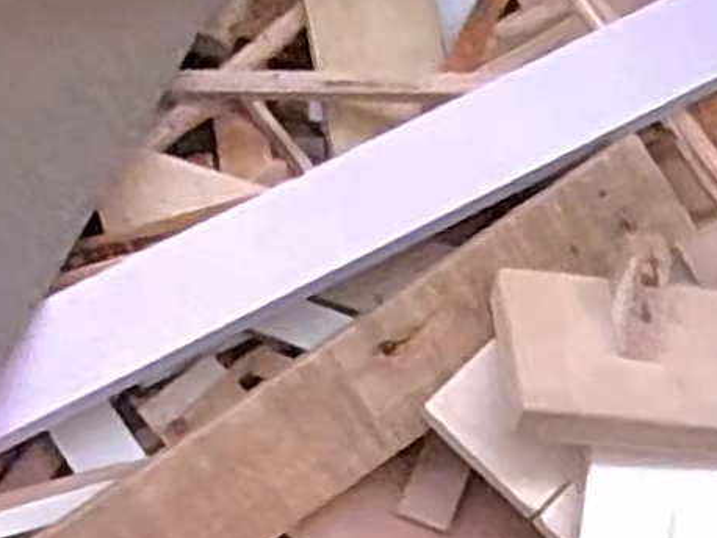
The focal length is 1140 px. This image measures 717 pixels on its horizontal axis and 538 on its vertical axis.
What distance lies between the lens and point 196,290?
54.6cm

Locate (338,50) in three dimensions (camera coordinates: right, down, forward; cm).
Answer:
(-1.0, -12.1, 66.2)

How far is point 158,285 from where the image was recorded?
54.3cm

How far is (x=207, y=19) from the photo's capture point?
0.683 metres

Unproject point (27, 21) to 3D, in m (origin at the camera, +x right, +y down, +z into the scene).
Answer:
(-0.179, -0.133, 0.658)

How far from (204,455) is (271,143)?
0.229 metres

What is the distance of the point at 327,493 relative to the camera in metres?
0.517

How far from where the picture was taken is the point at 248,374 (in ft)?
1.937

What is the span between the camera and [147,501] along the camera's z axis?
50.2 cm

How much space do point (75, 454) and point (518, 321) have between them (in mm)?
233

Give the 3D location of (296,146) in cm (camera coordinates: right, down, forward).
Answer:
(-3.5, -7.0, 67.9)

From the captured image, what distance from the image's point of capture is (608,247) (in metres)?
0.542

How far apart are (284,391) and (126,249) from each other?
0.374 feet

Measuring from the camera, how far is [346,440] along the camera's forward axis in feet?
1.707

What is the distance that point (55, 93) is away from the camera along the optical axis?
61.1 centimetres
